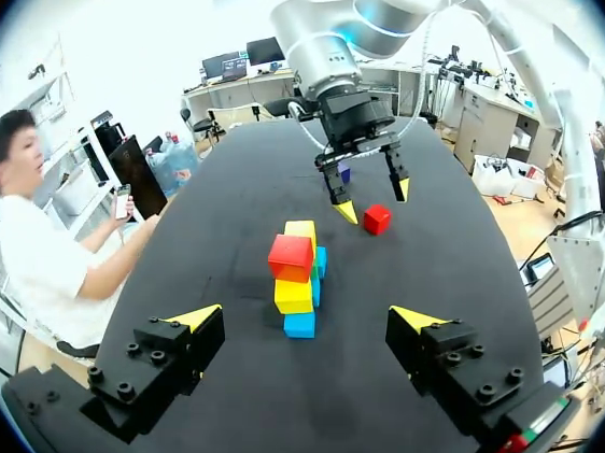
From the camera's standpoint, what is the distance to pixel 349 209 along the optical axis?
30.8 cm

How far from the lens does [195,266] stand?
33.1cm

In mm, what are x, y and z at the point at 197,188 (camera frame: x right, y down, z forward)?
(-245, -88, 485)

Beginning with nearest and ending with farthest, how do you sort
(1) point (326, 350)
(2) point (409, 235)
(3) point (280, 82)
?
(1) point (326, 350)
(2) point (409, 235)
(3) point (280, 82)

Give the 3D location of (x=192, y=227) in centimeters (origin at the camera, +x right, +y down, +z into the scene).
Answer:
(-20.9, 0.2, 39.5)

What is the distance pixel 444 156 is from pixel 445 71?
7.017 feet

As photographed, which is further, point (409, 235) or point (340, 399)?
point (409, 235)

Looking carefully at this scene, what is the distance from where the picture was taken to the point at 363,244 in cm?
32.6

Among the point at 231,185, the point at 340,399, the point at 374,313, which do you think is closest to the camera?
the point at 340,399

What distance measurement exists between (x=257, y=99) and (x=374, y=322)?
3.199 metres

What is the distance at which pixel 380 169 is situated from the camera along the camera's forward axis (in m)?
0.455

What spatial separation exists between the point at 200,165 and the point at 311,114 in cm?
40.9

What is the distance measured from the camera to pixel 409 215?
355 mm

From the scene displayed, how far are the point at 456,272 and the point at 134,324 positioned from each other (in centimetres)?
49.8

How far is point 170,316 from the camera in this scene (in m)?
0.270

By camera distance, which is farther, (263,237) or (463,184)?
(463,184)

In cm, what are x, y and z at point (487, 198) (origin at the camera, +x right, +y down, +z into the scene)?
(155.7, -23.7, 143.5)

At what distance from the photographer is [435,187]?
1.305 ft

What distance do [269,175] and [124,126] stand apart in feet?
7.035

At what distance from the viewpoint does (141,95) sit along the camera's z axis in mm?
1655

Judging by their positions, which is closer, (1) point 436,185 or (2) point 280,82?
(1) point 436,185

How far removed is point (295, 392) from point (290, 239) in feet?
0.553

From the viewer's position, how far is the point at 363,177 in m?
0.441
